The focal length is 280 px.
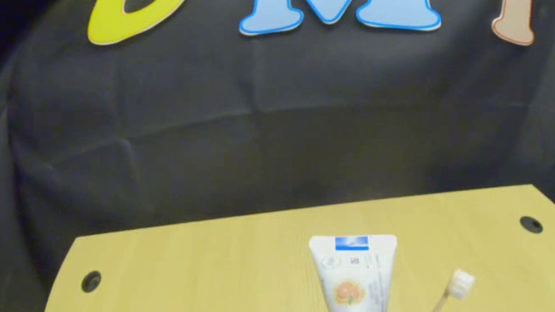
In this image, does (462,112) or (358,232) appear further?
(462,112)

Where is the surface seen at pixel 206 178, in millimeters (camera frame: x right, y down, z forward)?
(-164, 50, 605)

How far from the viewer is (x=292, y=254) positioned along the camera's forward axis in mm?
390

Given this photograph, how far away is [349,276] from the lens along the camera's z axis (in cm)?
10.4

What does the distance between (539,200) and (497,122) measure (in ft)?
0.830

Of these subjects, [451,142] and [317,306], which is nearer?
[317,306]

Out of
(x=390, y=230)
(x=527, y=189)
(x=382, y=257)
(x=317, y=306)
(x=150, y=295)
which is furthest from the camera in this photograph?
(x=527, y=189)

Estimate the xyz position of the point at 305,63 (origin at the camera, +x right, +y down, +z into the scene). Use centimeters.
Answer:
(4.1, -21.3, 51.2)

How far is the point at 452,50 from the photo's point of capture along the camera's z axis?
0.467m

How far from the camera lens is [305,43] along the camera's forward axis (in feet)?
1.627

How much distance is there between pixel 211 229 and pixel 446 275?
41.1 cm

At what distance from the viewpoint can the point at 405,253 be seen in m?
0.346

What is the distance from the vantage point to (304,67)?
1.692ft

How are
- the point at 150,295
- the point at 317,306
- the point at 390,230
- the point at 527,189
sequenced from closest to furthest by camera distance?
the point at 317,306 → the point at 150,295 → the point at 390,230 → the point at 527,189

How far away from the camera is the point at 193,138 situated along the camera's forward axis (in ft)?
1.882

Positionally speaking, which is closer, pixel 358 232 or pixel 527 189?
pixel 358 232

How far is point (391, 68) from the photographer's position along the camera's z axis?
19.73 inches

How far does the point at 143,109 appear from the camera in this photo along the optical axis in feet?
1.771

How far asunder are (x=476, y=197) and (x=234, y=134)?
54.3 centimetres

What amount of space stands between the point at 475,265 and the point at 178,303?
460 mm

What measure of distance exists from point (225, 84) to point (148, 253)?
1.277 feet

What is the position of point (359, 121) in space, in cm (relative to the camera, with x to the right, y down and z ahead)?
(16.8, -8.7, 55.0)

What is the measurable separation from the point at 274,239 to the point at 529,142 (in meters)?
0.738
